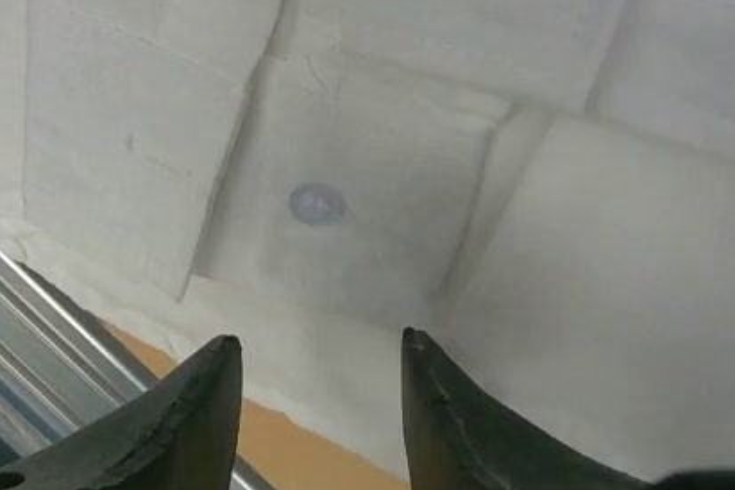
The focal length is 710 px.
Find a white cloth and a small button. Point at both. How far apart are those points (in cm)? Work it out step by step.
White cloth: pixel (673, 304), depth: about 14.4 cm
Small button: pixel (315, 202), depth: about 16.2 cm
Gap in the image plane: about 7.7 cm
Depth gap = 16.2 - 14.4 = 1.8 cm
Straight-line distance = sqrt(gap in the image plane^2 + depth gap^2) = sqrt(7.7^2 + 1.8^2) = 7.9 cm
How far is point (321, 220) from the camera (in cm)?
16.4
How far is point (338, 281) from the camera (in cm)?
17.0
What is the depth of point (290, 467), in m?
0.226
